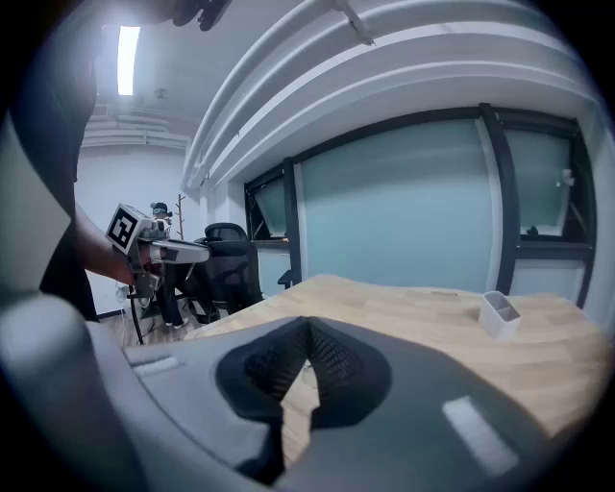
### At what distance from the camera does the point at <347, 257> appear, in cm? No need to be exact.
Close to 124 centimetres.

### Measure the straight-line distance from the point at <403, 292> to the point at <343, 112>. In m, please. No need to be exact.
About 1.17 metres.

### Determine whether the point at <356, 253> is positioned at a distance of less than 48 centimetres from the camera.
no

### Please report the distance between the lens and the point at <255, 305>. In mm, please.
589 millimetres or so.

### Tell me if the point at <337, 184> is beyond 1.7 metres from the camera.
no

